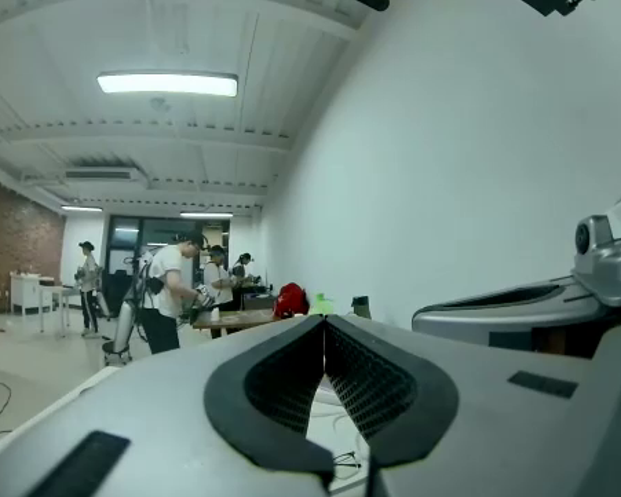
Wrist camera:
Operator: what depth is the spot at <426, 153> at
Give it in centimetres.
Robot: 68.3 centimeters
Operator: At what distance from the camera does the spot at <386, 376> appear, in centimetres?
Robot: 6.8 centimeters
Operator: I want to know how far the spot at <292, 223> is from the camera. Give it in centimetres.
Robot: 244.9 centimeters
